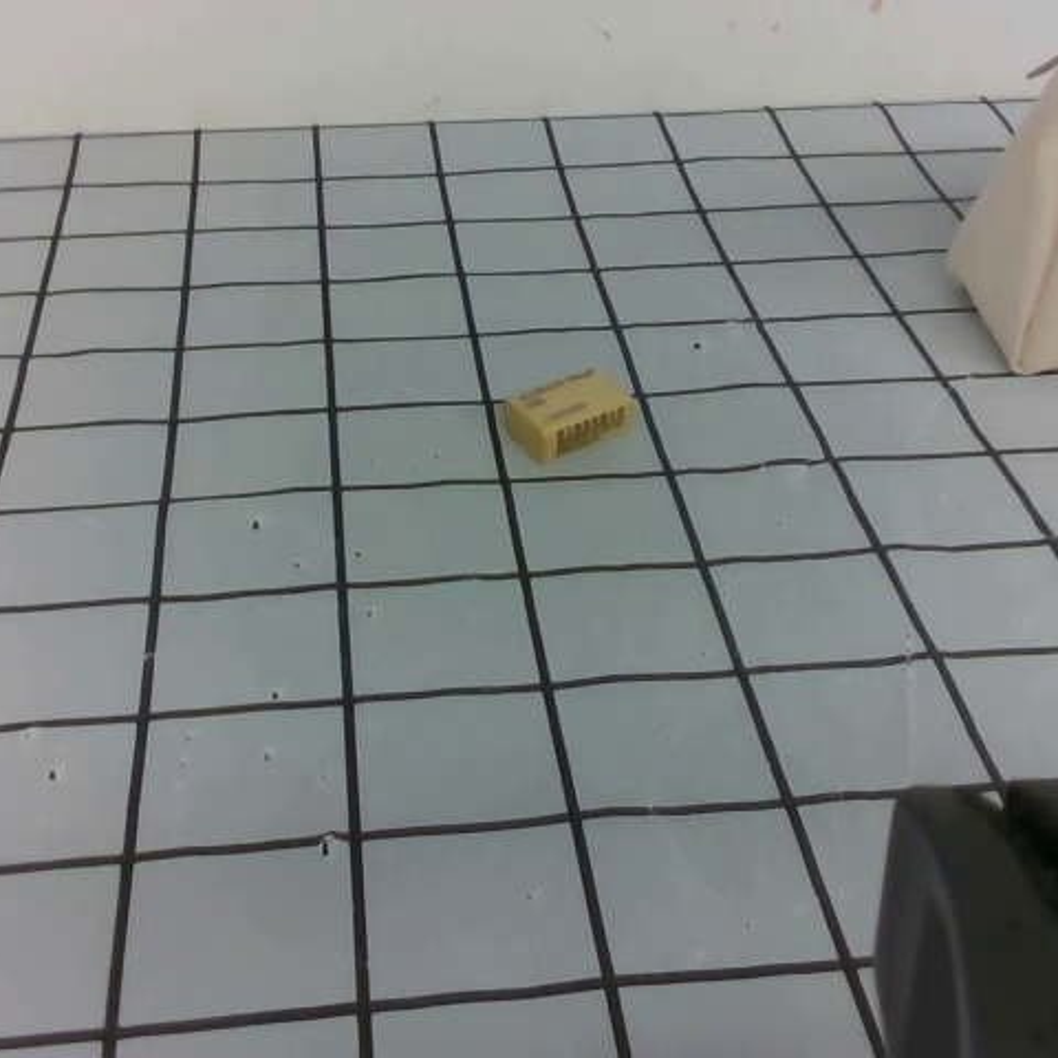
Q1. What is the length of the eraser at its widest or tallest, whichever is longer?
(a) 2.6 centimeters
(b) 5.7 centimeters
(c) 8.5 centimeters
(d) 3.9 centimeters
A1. (d) 3.9 centimeters

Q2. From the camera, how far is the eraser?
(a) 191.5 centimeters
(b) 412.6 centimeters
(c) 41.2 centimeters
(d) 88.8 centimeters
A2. (c) 41.2 centimeters

